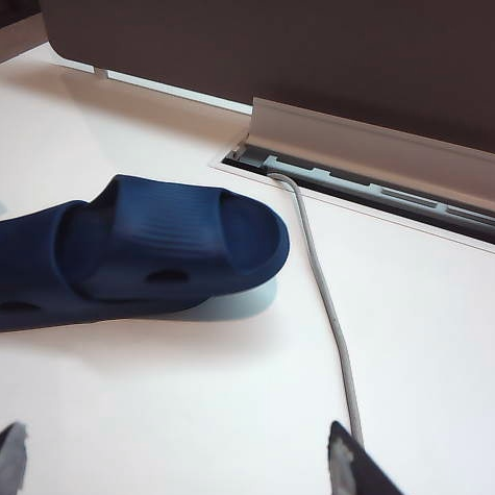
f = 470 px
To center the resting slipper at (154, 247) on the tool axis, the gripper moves 5.1 centimeters to the left and 11.7 centimeters down.
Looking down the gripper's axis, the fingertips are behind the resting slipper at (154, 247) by 26.2 centimeters.
